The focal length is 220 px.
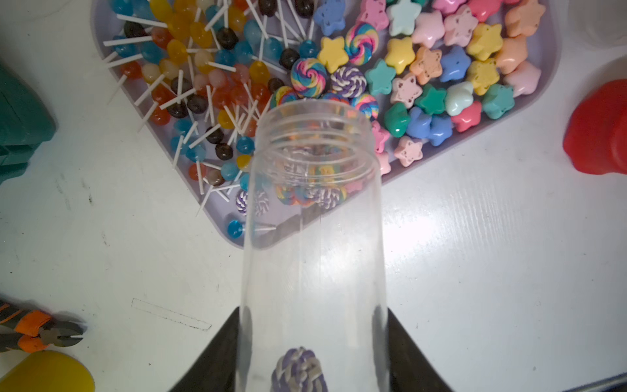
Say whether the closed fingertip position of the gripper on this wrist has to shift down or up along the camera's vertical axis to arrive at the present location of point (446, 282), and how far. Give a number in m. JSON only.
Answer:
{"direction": "down", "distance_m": 0.036}

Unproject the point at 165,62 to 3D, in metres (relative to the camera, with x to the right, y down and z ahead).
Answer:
(-0.113, -0.095, 0.168)

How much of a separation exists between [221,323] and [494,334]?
0.310 m

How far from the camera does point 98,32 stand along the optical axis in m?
0.168

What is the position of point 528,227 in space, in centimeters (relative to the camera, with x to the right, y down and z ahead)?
(21.1, 3.0, 21.3)

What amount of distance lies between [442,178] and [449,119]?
0.051 metres

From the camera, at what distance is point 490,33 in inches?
6.18

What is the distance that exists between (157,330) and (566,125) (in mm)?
451

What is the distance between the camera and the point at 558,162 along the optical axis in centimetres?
19.7

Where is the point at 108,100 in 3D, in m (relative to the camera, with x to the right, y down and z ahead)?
(-0.176, -0.076, 0.188)

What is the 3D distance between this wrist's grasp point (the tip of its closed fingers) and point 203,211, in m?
0.152

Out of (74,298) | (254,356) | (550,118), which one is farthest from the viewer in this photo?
(74,298)

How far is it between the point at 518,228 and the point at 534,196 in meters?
0.032

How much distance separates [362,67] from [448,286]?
22.1 centimetres

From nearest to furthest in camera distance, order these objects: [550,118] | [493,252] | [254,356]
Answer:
1. [254,356]
2. [550,118]
3. [493,252]

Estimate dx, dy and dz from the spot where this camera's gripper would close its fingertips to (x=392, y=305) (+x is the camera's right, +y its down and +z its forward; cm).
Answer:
(8.7, 6.3, 14.5)

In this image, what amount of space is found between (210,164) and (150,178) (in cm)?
6.3

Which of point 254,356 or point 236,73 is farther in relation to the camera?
point 236,73

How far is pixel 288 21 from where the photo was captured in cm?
16.7

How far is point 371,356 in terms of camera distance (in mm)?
63

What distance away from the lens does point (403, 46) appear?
16.3cm

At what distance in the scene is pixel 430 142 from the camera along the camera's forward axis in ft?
0.622

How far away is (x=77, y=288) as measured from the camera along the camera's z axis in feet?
0.785

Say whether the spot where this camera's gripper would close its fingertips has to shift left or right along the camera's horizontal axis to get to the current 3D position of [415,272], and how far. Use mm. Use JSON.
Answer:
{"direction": "right", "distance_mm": 107}

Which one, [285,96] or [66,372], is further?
[66,372]

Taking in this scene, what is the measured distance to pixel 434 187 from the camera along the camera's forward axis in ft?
0.670

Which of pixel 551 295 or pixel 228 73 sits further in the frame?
pixel 551 295
